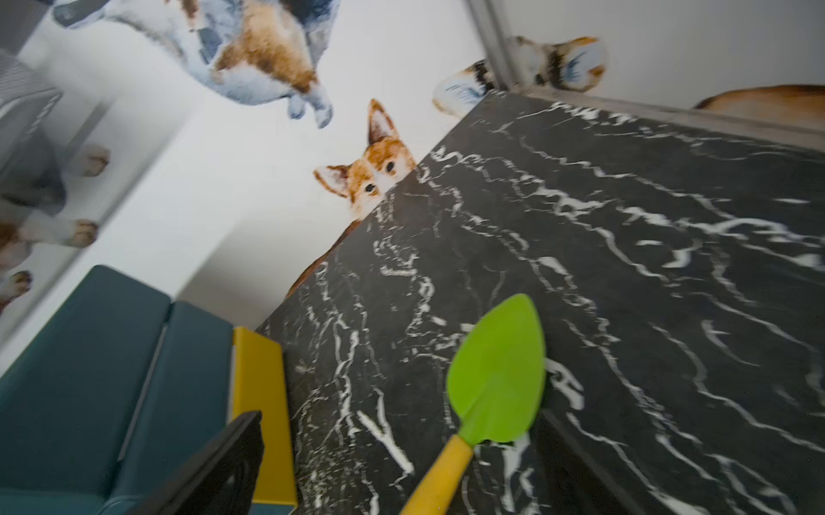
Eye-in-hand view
How far in the gripper's pointing direction does the green toy trowel located at 496,369 lie beyond the fingertips? I need it in centimetres. Leave out the unit.
Answer:
10
what sideways move puts the gripper in line with the green toy trowel located at 496,369? I need it in centimetres.
Answer:
7 right
